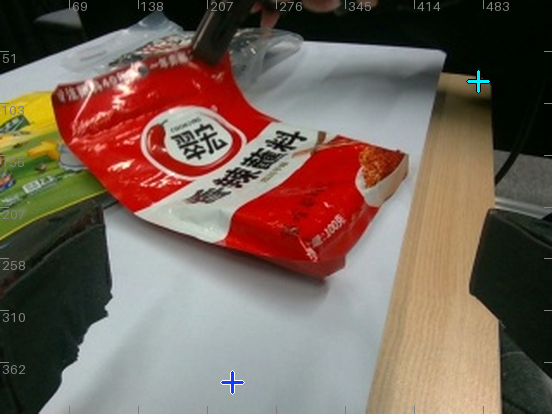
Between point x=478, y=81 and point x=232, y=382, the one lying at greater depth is point x=478, y=81.
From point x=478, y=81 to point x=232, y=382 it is 44.9 cm.
